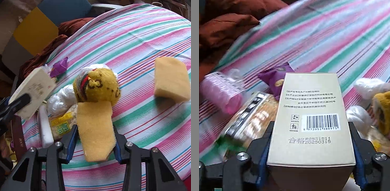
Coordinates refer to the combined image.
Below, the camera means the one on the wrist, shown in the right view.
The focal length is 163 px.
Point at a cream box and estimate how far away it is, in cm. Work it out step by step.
Position in the image: (312, 122)
Edges: (272, 132), (349, 133)
Apparent size = sqrt((349 - 272)**2 + (133 - 132)**2) = 77 px
Physical size ~ 4.7 cm
Depth = focal length * physical size / apparent size = 163 * 4.7 / 77 = 9.9 cm
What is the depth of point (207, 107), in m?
0.216
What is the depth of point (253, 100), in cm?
20.2
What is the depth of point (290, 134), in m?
0.094
